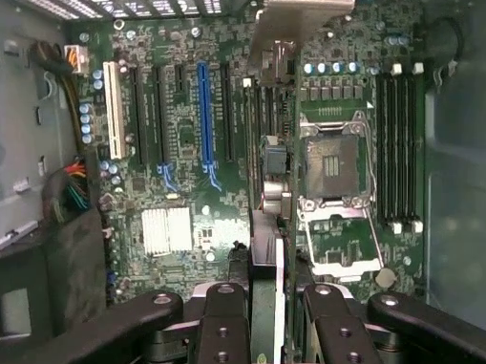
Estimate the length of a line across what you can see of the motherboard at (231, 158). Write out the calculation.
True size ≈ 31.0 cm
Opposite edges: (99, 175), (423, 135)
Apparent size = √((423 - 99)² + (175 - 135)²) = 326 px
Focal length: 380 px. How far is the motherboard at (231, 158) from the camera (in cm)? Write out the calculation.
Distance from the camera = focal length × true size / apparent size = 380 × 31.0 / 326 = 36.1 cm
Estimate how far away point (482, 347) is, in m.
0.080
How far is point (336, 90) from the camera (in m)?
0.350
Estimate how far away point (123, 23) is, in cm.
34.2
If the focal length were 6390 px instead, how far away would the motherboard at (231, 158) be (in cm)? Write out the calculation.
Distance from the camera = focal length × true size / apparent size = 6390 × 31.0 / 326 = 607.6 cm
